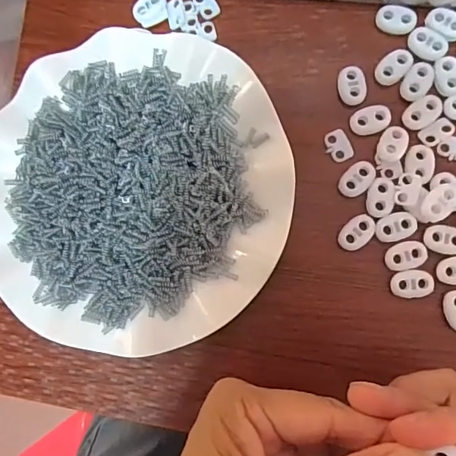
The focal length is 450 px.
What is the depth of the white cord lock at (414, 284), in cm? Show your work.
Edge pixels: (389, 286), (434, 282)
Real span: about 2.5 cm
Span in the image = sqrt((434 - 389)^2 + (286 - 282)^2) = 45 px
Depth = focal length * real span / span in the image = 450 * 2.5 / 45 = 25.0 cm
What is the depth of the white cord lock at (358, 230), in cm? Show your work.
Edge pixels: (341, 247), (372, 218)
Real span: about 2.5 cm
Span in the image = sqrt((372 - 341)^2 + (247 - 218)^2) = 42 px
Depth = focal length * real span / span in the image = 450 * 2.5 / 42 = 26.8 cm
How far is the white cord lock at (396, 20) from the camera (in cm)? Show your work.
Edge pixels: (374, 20), (417, 20)
Real span: about 2.5 cm
Span in the image = 417 - 374 = 43 px
Depth = focal length * real span / span in the image = 450 * 2.5 / 43 = 26.2 cm
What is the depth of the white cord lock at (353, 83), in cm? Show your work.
Edge pixels: (352, 65), (352, 106)
Real span: about 2.4 cm
Span in the image = 106 - 65 = 41 px
Depth = focal length * real span / span in the image = 450 * 2.4 / 41 = 26.3 cm
